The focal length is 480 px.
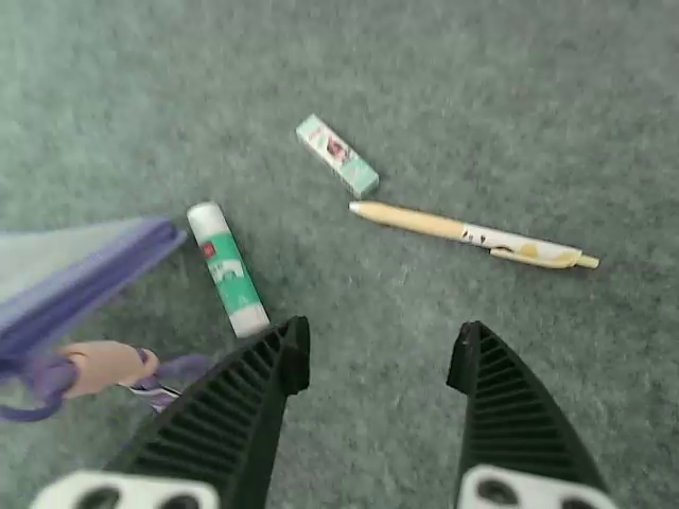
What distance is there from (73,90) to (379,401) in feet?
1.012

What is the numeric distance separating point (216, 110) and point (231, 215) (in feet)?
0.269

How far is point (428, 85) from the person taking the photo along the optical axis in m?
0.328

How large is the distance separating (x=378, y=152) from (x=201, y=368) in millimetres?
173

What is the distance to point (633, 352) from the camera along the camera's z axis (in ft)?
0.866

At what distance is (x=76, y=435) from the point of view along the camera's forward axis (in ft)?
0.891

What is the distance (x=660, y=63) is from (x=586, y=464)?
33.4cm

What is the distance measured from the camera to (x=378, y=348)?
0.901 ft

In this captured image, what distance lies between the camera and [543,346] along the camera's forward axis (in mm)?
269

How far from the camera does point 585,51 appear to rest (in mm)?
326

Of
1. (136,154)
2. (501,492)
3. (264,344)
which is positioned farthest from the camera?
(136,154)

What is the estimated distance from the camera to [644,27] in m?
0.328

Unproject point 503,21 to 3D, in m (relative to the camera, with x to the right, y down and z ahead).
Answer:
(0.109, -0.165, 0.340)

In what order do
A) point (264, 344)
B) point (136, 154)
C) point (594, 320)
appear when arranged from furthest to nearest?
point (136, 154)
point (594, 320)
point (264, 344)

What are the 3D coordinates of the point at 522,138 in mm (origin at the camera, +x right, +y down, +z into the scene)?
(111, -75, 309)

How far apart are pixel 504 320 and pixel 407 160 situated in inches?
4.61

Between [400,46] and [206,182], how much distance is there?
16.7 centimetres

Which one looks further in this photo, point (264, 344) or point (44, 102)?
point (44, 102)

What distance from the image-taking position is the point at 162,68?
35.0 cm

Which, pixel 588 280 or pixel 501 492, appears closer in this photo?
pixel 501 492

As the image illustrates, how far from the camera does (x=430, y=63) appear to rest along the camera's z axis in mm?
334

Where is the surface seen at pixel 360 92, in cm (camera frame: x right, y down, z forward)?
(0.7, -11.2, 33.0)
